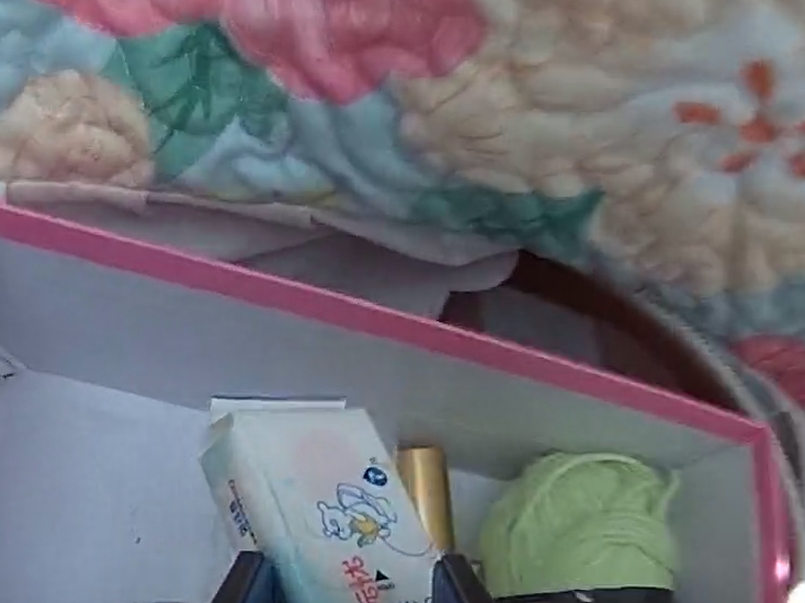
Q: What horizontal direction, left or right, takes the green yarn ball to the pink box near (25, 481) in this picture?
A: Left
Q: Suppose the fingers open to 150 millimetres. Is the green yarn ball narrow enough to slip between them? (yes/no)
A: Yes
